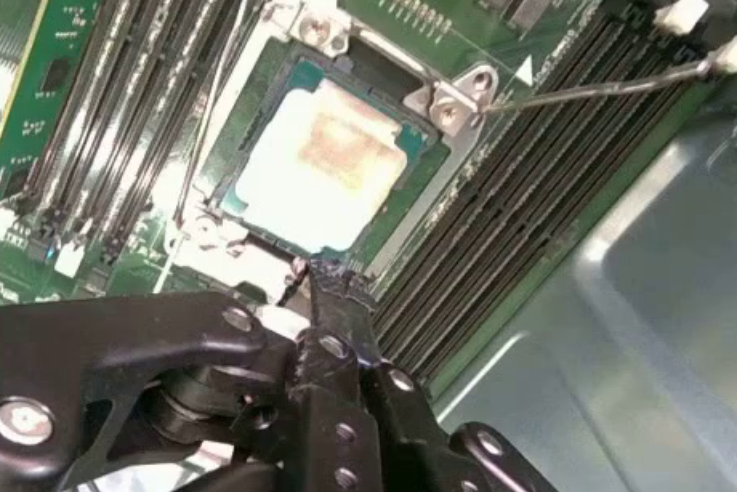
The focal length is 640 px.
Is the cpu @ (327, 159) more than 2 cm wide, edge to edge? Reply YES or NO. YES
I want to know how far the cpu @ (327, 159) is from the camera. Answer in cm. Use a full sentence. The camera is separated from the cpu @ (327, 159) by 19.4 cm.
